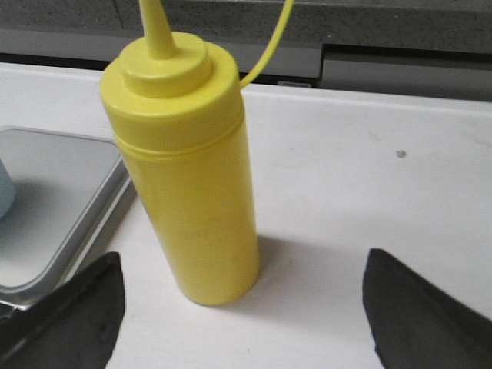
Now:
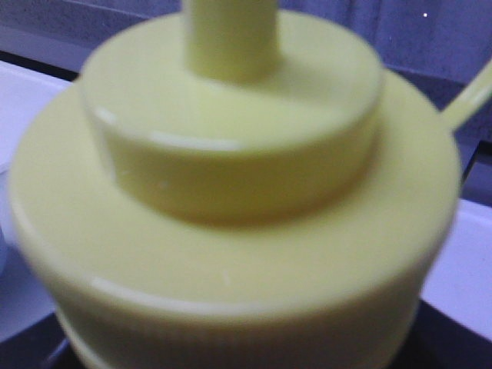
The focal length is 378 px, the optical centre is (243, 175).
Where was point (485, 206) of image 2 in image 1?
[340, 91]
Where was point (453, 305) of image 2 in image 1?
[311, 157]
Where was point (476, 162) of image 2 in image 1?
[325, 59]
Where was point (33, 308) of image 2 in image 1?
[39, 211]
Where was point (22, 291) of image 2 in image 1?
[28, 204]
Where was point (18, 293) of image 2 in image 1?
[26, 206]
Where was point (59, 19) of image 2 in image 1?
out of view
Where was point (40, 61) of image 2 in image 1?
out of view
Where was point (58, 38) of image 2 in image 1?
out of view
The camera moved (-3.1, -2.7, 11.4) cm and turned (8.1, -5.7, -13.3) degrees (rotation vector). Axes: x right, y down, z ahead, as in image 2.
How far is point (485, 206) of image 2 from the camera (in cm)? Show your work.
In image 1: (340, 91)
Lens distortion: small
With the camera's turn undone = (340, 91) rotated by (-8.1, 5.7, 13.3) degrees = (390, 173)
Shift in x = 390 - 485 = -95 px
Pixels from centre = 390 - 243 = 147 px
Depth = (focal length × move right - pixels from centre × move ahead) / shift = (378 × (-3.1) - 147 × 11.4) / (-95) = (-1171.8 - 1675.8) / (-95) = -2847.6 / (-95) = 30.0 cm
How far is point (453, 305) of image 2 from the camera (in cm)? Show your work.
In image 1: (311, 157)
Lens distortion: small
With the camera's turn undone = (311, 157) rotated by (-8.1, 5.7, 13.3) degrees = (347, 231)
Shift in x = 347 - 453 = -106 px
Pixels from centre = 347 - 243 = 104 px
Depth = (focal length × move right - pixels from centre × move ahead) / shift = (378 × (-3.1) - 104 × 11.4) / (-106) = (-1171.8 - 1185.6) / (-106) = -2357.4 / (-106) = 22.2 cm
